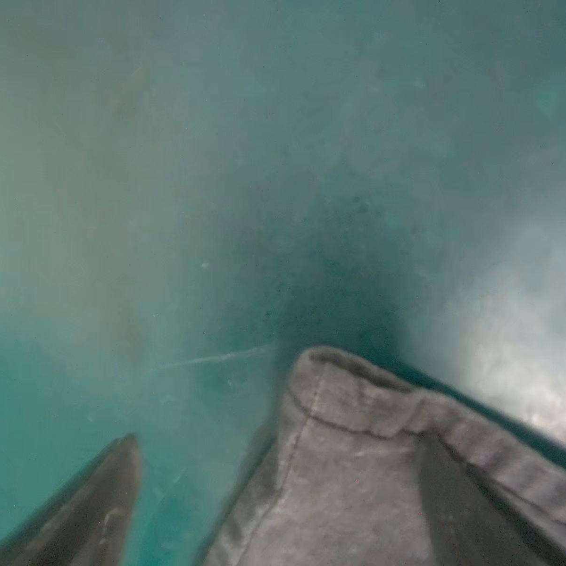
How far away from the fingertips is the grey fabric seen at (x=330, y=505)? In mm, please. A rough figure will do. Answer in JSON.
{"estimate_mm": 34}
